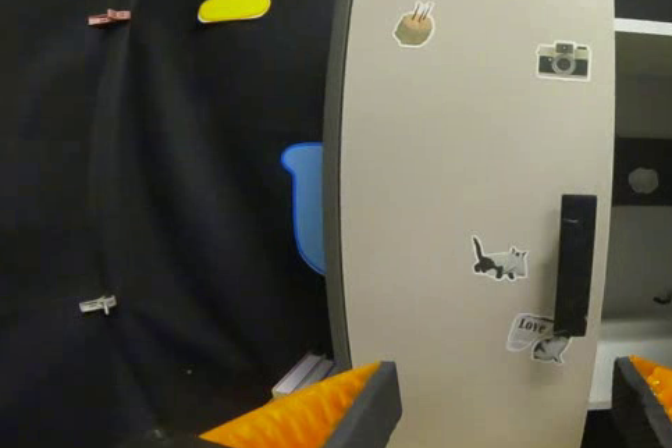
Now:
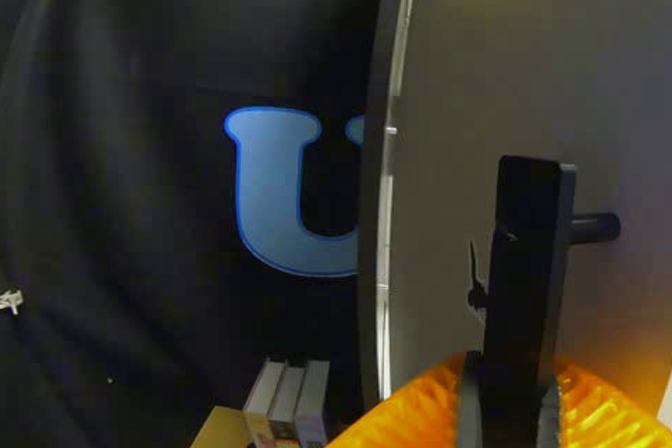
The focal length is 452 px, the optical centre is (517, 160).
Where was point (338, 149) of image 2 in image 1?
hidden
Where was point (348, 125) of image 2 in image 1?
hidden
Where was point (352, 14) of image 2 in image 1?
hidden
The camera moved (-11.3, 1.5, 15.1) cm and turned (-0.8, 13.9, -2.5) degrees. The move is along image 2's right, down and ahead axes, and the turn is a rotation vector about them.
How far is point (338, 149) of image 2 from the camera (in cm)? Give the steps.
Same point in image 1: hidden, so can't triangulate
Estimated depth ≈ 41.0 cm
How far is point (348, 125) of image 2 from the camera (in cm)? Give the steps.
Same point in image 1: hidden, so can't triangulate
Estimated depth ≈ 41.2 cm
